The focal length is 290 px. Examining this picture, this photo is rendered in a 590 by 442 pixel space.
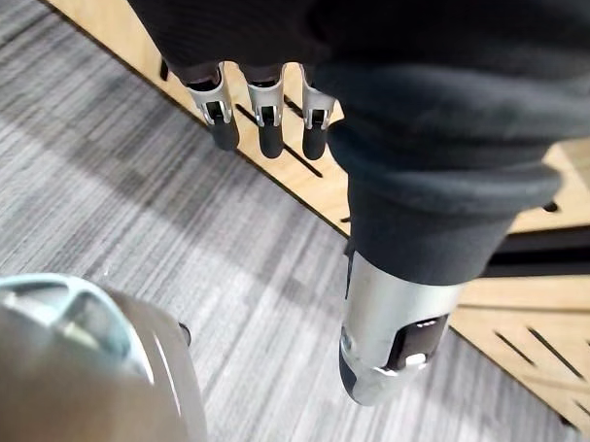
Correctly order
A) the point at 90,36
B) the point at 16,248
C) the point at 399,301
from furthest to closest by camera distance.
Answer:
the point at 90,36, the point at 16,248, the point at 399,301

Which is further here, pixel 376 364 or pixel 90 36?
pixel 90 36

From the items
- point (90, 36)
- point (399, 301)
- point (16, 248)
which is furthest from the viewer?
point (90, 36)

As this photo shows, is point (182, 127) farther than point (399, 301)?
Yes

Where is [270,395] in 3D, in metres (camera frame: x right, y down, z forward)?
(-0.055, 0.396, 0.658)

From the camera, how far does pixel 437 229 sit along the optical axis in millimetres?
68

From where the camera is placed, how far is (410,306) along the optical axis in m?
0.080

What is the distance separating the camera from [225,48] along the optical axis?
0.264 feet

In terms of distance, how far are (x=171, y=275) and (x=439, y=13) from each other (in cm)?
63.6

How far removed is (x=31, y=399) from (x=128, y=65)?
2.372 ft

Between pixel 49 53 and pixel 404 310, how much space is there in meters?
0.833

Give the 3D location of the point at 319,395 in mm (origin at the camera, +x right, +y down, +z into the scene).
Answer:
(60, 434, 719)

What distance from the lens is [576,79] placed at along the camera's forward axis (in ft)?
0.158

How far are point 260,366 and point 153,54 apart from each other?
70.6 cm

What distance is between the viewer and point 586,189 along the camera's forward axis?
0.329m

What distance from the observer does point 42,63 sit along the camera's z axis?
0.598 m

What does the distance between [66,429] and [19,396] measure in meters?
0.031

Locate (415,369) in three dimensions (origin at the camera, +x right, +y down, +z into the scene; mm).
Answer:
(39, 48, 92)

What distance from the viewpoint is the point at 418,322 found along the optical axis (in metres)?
0.082

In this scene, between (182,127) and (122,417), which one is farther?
(182,127)

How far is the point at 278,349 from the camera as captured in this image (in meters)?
0.685

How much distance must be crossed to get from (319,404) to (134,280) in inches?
20.55

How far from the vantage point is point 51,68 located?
1.976 feet
